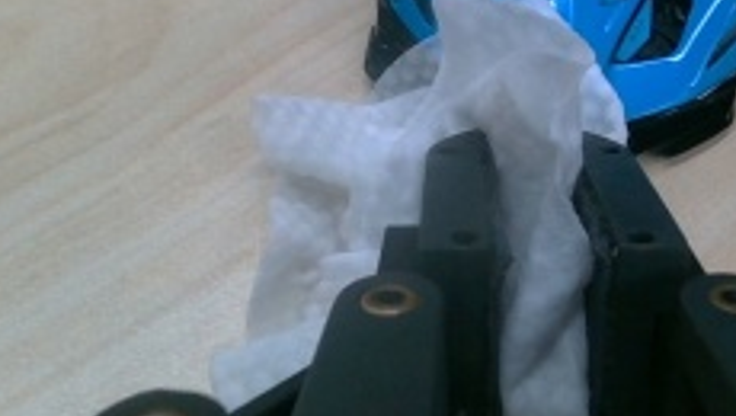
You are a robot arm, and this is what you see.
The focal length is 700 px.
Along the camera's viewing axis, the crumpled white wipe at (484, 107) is 8.8 cm out.
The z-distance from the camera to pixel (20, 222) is 12.3 cm.
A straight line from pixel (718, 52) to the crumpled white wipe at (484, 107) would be 4.7 cm long.
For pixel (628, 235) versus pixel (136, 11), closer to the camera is pixel (628, 235).
